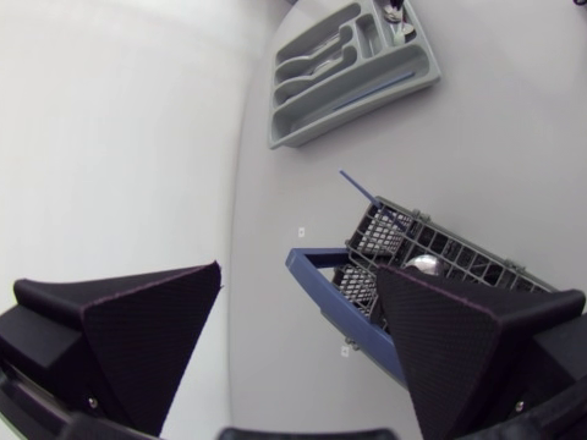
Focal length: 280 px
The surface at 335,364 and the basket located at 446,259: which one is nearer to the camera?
the basket located at 446,259
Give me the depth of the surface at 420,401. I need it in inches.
2.6 inches
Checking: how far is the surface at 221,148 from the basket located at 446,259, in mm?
685 millimetres
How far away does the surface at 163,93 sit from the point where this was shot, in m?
0.635 metres
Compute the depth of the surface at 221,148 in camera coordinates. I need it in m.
0.754 metres
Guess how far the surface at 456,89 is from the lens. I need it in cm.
32.1 centimetres
